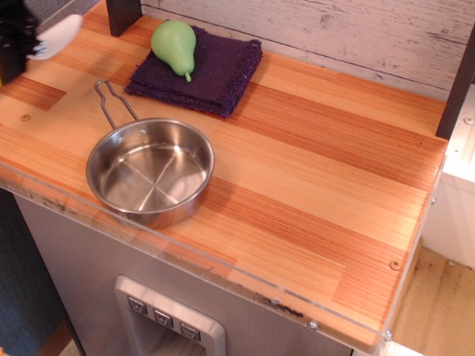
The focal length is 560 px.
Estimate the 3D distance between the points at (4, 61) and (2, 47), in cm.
1.4
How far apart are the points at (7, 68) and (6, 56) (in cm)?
1.3
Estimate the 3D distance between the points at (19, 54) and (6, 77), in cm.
2.2
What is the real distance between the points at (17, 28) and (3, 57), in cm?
2.5
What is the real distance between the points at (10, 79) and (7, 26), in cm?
4.7
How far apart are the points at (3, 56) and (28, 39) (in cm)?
2.6
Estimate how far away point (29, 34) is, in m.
0.425
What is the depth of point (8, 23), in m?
0.431
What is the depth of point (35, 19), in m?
0.418
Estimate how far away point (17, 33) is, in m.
0.435
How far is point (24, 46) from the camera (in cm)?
43.2
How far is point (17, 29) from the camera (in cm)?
43.4
